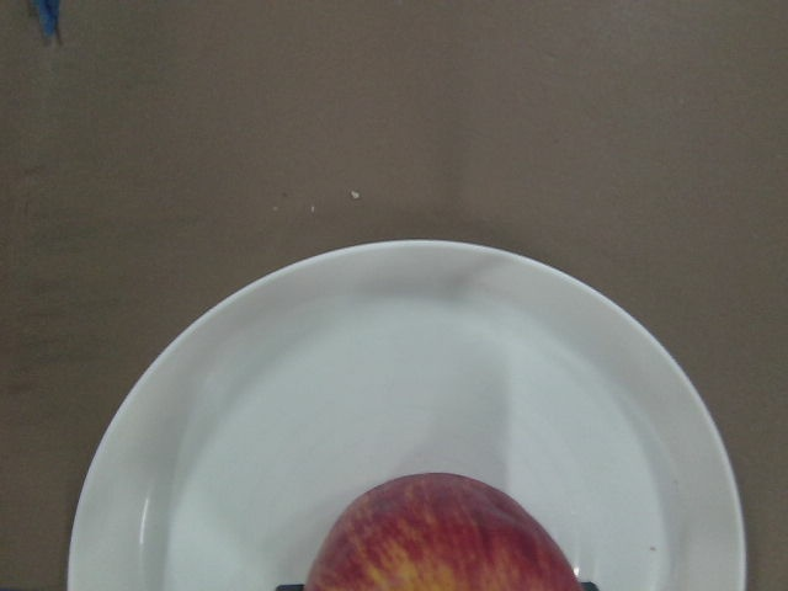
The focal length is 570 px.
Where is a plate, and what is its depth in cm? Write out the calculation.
Pixel: (371, 363)
Edge pixels: (116, 416), (709, 416)
Apparent size = 709 − 116 = 593 px
Physical size ≈ 16.3 cm
Depth = focal length × physical size / apparent size = 570 × 16.3 / 593 = 15.7 cm
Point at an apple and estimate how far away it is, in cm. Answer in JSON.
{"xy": [422, 532], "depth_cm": 13.4}
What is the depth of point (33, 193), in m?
0.17
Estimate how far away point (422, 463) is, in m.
0.17
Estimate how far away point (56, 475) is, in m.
0.17
